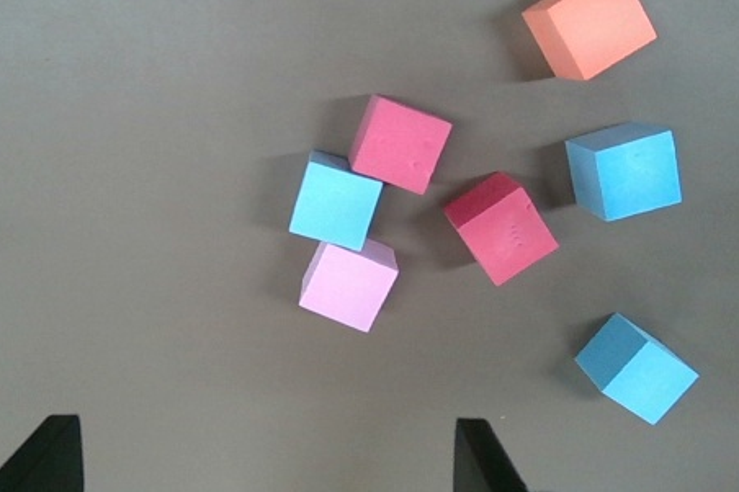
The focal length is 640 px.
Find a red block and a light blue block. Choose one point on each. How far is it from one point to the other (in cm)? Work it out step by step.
Red block: pixel (496, 219), depth ≈ 50.4 cm
Light blue block: pixel (337, 200), depth ≈ 49.8 cm
Offset in the image plane ≈ 12.7 cm
Depth offset = 50.4 − 49.8 = 0.6 cm
Straight-line distance = √(offset in the image plane² + depth offset²) = √(12.7² + 0.6²) = 12.7 cm
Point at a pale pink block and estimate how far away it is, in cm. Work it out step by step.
Position in the image: (347, 281)
Edge pixels: (311, 263), (387, 293)
Apparent span = √((387 − 311)² + (293 − 263)²) = 82 px
True span ≈ 6.7 cm
Depth = focal length × true span / apparent span = 640 × 6.7 / 82 = 52.3 cm
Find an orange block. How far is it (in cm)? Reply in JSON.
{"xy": [591, 23], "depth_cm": 46.1}
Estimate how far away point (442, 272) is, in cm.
58.0
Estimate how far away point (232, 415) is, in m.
0.622
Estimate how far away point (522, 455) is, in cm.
63.2
